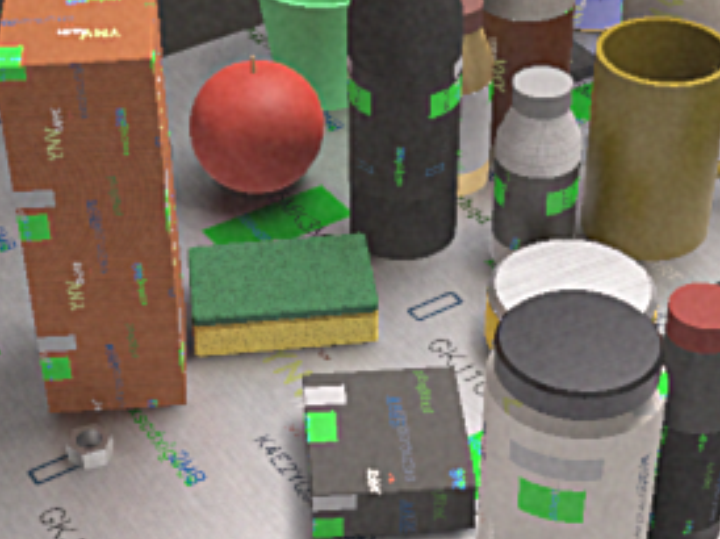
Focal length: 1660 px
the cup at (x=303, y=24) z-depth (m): 0.987
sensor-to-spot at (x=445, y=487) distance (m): 0.736
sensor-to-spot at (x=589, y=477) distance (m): 0.648
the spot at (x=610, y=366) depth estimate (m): 0.638
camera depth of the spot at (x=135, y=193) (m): 0.740
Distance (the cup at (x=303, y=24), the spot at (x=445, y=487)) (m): 0.355
